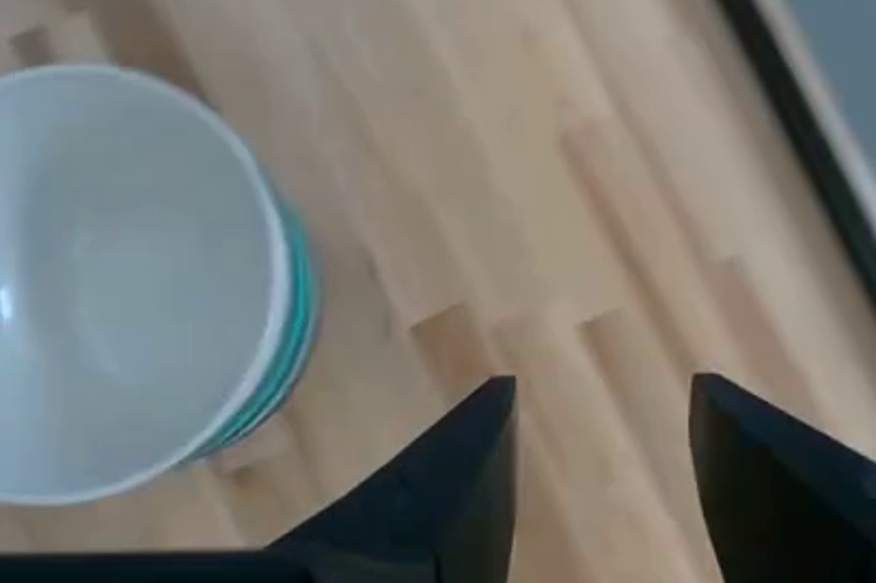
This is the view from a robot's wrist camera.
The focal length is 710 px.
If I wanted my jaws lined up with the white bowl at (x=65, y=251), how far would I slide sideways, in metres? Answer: Estimate: 0.20 metres to the left.
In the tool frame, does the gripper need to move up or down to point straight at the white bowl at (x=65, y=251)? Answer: Shift down.
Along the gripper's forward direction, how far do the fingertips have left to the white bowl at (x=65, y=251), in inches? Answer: Around 7 inches forward.
